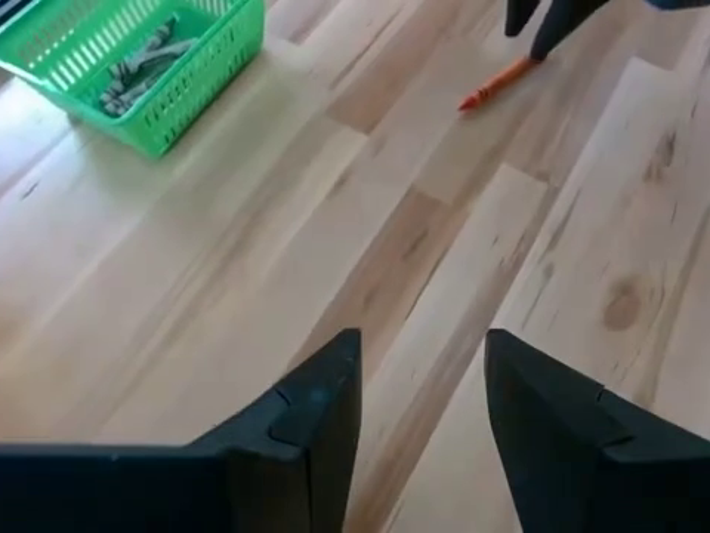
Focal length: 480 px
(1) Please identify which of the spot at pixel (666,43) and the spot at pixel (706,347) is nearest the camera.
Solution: The spot at pixel (706,347)
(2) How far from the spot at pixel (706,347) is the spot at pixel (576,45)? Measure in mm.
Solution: About 243 mm
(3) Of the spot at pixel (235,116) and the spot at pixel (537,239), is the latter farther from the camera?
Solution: Nope
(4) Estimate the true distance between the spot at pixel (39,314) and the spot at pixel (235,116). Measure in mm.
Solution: About 177 mm
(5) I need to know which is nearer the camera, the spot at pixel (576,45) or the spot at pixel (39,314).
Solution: The spot at pixel (39,314)
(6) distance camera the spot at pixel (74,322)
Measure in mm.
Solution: About 288 mm
